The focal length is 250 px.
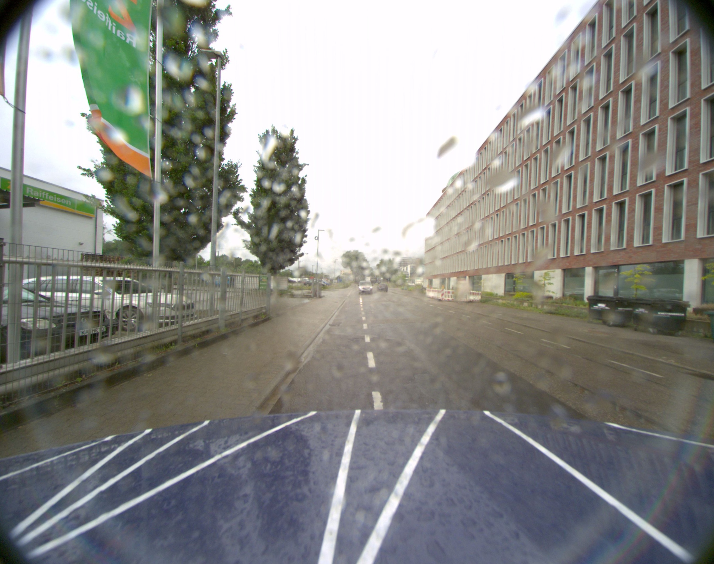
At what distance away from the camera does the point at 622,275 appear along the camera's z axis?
49.8ft

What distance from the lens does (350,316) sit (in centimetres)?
1296

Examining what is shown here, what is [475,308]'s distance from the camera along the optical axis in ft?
67.6

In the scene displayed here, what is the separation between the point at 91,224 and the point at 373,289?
28975 millimetres

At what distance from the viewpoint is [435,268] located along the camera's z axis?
195 ft

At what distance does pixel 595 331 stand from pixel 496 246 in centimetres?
2106

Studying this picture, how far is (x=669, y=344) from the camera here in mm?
8675

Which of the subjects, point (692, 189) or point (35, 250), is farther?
point (35, 250)

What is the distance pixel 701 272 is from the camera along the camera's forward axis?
11.3m

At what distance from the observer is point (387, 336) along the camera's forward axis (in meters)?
7.92

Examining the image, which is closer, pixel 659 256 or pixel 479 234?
pixel 659 256

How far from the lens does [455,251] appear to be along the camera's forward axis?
4496 cm

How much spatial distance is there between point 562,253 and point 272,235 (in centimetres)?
2312

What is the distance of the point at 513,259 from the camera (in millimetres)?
26441

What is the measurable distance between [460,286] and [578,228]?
1020 inches

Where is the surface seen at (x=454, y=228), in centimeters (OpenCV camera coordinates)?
(1786, -1048, 4663)

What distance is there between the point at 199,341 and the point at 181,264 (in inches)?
220

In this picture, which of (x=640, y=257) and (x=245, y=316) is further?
(x=640, y=257)

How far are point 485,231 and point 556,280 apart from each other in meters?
16.9

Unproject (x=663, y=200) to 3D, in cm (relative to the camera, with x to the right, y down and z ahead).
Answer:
(1567, -434, 1289)

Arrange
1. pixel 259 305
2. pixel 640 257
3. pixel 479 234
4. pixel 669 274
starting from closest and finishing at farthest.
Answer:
pixel 259 305 < pixel 640 257 < pixel 669 274 < pixel 479 234

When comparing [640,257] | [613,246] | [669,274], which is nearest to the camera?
[640,257]

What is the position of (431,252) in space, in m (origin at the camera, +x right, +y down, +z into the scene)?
(18.66, -8.19, 63.74)
